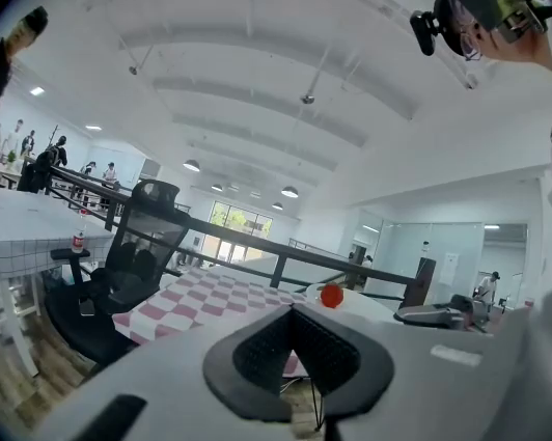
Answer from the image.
What is the depth value of the surface at column 277, row 89?
A. 9 feet
B. 20 feet
Answer: A. 9 feet
Determine whether the surface at column 343, row 162 or the surface at column 203, row 101 is closer to the camera.
A. the surface at column 343, row 162
B. the surface at column 203, row 101
Answer: B. the surface at column 203, row 101
Now find how far the surface at column 180, row 129 is from the surface at column 277, row 89.
A. 27 feet
B. 12 feet
Answer: B. 12 feet
What is the depth value of the surface at column 313, row 162?
A. 16 feet
B. 7 feet
C. 33 feet
Answer: A. 16 feet
For this image, determine the depth of the surface at column 263, row 276.
A. 8 feet
B. 4 feet
C. 17 feet
Answer: B. 4 feet
The surface at column 180, row 129 — depth?
A. 15 feet
B. 30 feet
Answer: A. 15 feet
